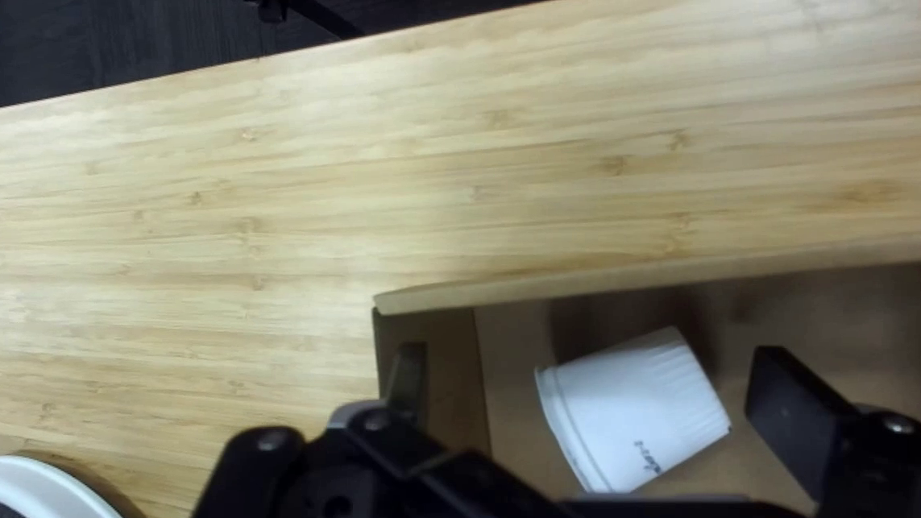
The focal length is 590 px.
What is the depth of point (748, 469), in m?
0.198
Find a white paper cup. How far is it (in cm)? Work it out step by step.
Pixel: (635, 415)
Opposite edges: (558, 443), (702, 367)
Span in the image = sqrt((702 - 558)^2 + (443 - 367)^2) = 163 px
Real span ≈ 4.7 cm
Depth = focal length * real span / span in the image = 590 * 4.7 / 163 = 17.0 cm
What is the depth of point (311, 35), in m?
1.213
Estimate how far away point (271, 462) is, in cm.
10.1
